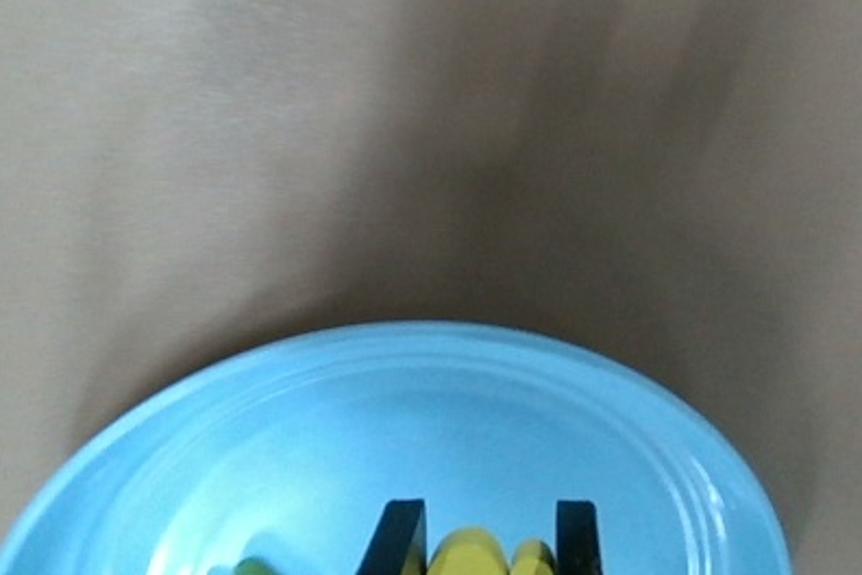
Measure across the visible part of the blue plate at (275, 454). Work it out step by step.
True size ≈ 16.1 cm
Edges: (9, 537), (741, 460)
Size in the image = √((741 − 9)² + (537 − 460)²) = 736 px
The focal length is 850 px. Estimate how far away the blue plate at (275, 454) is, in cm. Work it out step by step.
Depth = focal length × true size ÷ size in the image = 850 × 16.1 ÷ 736 = 18.6 cm
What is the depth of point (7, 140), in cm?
17.4
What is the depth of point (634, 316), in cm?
20.9
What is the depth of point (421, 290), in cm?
19.8
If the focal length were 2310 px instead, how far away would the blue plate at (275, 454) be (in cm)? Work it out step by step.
Depth = focal length × true size ÷ size in the image = 2310 × 16.1 ÷ 736 = 50.5 cm
